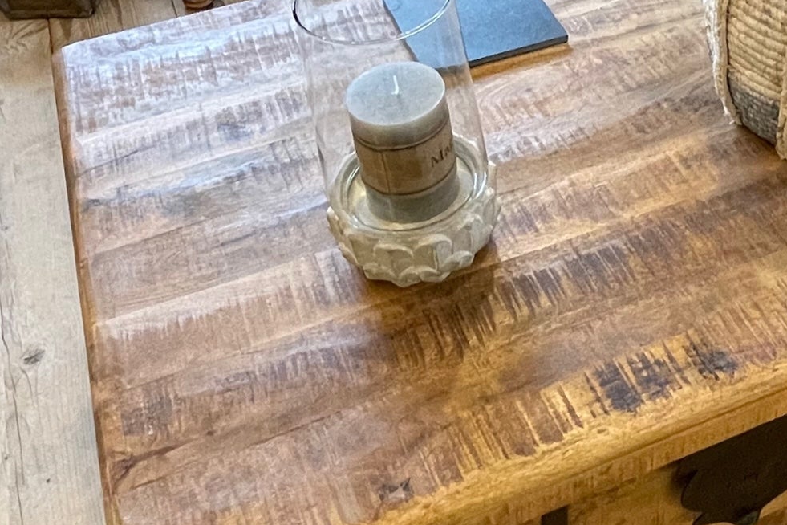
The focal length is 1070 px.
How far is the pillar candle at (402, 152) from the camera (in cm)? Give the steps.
Edges: (387, 63), (421, 221)
Real size ~ 11.8 cm
Apparent size = sqrt((421 - 387)**2 + (221 - 63)**2) = 162 px
Distance from the camera = focal length * real size / apparent size = 1070 * 11.8 / 162 = 77.9 cm
